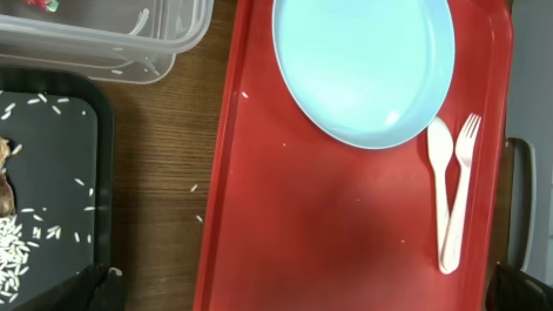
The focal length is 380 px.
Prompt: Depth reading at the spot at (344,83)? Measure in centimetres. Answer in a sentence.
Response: The photo places the spot at (344,83) at a depth of 32.0 centimeters.

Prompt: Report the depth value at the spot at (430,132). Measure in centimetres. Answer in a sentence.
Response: The spot at (430,132) appears at a camera distance of 35.4 centimeters.

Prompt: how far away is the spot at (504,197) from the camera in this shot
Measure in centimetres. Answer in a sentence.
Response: The spot at (504,197) appears at a camera distance of 41.1 centimeters.

